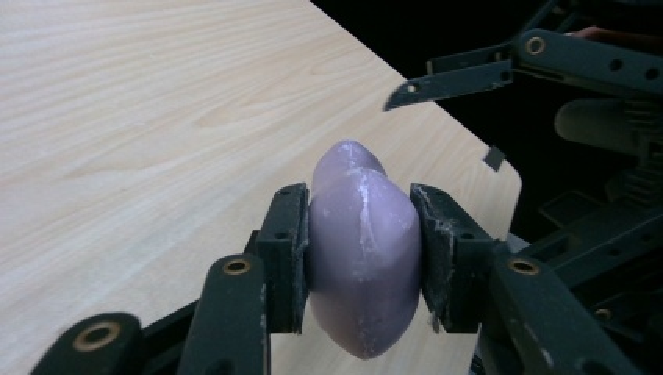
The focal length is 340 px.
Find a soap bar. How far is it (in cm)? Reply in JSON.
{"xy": [365, 236], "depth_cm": 7.7}
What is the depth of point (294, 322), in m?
0.08
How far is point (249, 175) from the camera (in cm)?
24.4
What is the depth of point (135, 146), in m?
0.22
